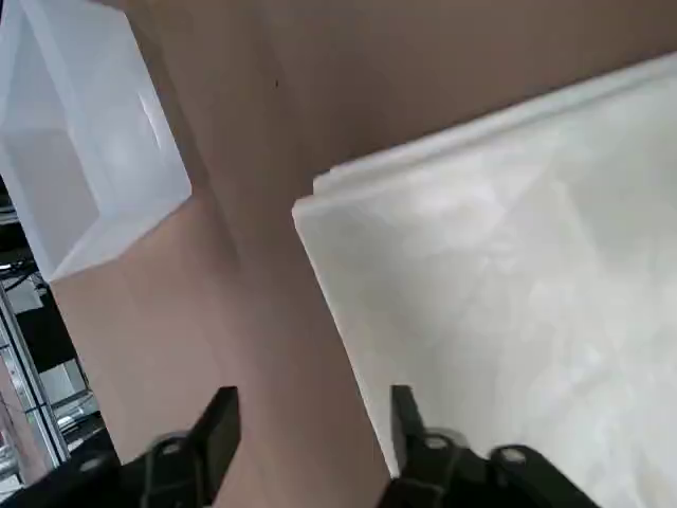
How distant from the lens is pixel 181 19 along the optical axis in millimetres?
388

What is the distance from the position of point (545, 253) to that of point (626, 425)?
10.5 centimetres

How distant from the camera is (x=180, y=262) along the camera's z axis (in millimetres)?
515

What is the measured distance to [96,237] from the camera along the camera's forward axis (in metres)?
0.443

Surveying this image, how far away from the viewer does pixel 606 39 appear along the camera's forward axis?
0.192 m

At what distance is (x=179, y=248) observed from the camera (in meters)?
0.507

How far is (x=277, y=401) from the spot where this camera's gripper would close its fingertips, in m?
0.329

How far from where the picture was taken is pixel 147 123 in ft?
1.419

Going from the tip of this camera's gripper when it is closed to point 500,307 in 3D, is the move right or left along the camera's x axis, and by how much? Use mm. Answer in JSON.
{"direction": "right", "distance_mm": 109}

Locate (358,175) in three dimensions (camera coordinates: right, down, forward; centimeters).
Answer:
(1.3, -5.8, 29.3)

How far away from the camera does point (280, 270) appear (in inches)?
15.48

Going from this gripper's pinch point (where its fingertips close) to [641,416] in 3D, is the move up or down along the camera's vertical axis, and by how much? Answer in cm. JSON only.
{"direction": "down", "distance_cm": 3.2}

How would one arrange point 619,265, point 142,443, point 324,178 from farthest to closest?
point 142,443
point 324,178
point 619,265

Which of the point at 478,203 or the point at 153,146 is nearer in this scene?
the point at 478,203

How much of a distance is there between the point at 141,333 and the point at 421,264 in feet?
1.822

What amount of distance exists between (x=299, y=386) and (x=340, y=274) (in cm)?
15.4

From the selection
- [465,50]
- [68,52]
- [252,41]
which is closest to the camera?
[465,50]

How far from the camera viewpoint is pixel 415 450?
104 millimetres

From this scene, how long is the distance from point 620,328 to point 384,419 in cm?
20.3

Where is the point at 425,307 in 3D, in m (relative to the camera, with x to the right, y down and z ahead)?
(0.061, 0.037, 0.291)

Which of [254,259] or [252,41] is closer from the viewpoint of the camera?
[252,41]

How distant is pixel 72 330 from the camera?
0.933m

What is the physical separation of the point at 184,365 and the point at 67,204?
304 mm

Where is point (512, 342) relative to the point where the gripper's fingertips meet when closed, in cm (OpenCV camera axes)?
(11.7, 0.0, 10.0)

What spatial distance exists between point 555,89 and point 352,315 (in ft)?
0.708

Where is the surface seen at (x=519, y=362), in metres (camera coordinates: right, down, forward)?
(0.113, 0.067, 0.255)

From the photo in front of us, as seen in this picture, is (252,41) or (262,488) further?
(262,488)
